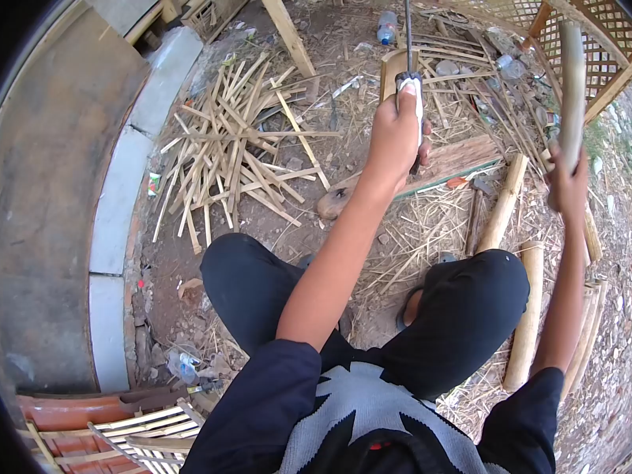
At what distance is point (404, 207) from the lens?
75.4cm

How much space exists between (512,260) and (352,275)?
0.21 m

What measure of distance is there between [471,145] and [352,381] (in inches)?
32.69

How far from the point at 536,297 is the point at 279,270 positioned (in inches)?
31.54

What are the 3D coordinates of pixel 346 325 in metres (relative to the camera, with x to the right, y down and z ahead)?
(0.095, 0.280, 0.727)

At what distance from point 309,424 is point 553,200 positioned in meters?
0.49

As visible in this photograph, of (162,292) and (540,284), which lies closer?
(540,284)

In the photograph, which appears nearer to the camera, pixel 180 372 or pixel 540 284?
pixel 540 284

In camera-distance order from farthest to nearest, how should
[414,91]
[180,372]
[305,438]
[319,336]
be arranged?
[180,372] → [319,336] → [414,91] → [305,438]

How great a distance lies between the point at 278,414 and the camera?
0.19 m

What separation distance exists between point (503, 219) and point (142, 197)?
144.4cm

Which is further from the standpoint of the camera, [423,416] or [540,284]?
[540,284]

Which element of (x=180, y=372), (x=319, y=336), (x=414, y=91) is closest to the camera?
(x=414, y=91)

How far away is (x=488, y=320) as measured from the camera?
0.23m

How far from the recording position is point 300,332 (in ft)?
0.94

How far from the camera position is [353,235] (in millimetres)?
250

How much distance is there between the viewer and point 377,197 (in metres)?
0.23

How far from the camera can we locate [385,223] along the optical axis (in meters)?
0.75

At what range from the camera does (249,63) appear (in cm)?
95.2

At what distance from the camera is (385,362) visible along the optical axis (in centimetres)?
43.1

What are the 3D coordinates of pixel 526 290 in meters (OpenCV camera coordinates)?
(0.271, 0.068, 0.220)

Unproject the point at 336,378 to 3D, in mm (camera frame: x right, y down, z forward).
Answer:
(29, 233, 350)

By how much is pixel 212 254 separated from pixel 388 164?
27.2cm
